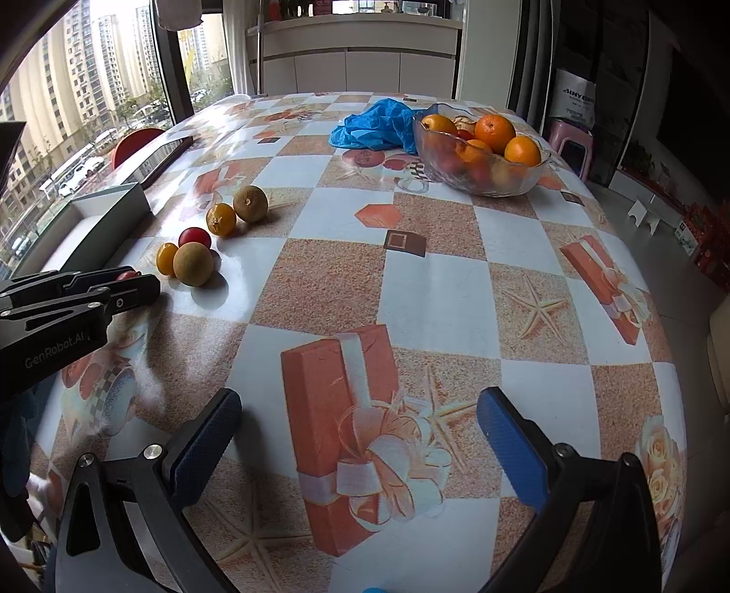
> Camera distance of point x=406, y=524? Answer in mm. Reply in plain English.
It's about 84 mm away.
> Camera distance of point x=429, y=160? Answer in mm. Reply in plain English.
It's about 200 mm away.
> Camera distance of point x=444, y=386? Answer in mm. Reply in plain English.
It's about 118 mm away.
